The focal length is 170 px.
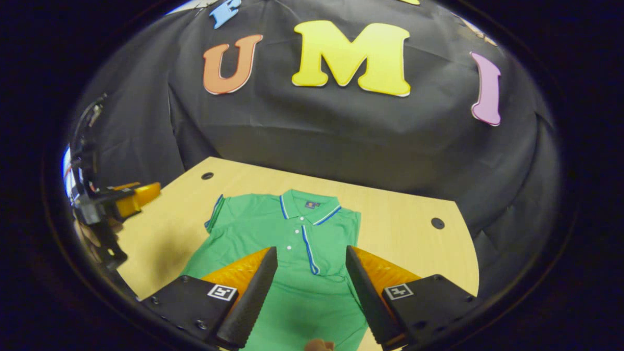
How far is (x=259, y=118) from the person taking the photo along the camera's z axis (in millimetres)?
550

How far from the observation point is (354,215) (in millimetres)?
450

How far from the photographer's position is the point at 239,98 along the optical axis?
1.723 feet

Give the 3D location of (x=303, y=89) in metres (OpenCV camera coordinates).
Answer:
(-0.024, -0.308, 0.467)

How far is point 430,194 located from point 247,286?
0.670 meters

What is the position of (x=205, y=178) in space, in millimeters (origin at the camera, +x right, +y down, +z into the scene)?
(-414, 10, 560)

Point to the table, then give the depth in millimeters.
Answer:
[407, 220], 430 millimeters

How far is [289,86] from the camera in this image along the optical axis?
0.471 m

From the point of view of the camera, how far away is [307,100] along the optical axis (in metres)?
0.480

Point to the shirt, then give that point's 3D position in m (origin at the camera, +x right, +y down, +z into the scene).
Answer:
(287,230), at (-0.060, 0.153, 0.392)

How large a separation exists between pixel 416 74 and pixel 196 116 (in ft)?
2.935

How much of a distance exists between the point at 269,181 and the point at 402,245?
1.574ft

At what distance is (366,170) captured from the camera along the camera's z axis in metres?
0.556

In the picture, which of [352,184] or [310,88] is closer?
[310,88]

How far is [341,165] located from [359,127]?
0.166m

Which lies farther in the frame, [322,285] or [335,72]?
[335,72]

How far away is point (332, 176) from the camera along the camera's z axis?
0.612 meters

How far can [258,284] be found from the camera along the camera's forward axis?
82mm

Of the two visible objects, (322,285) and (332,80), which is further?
(332,80)
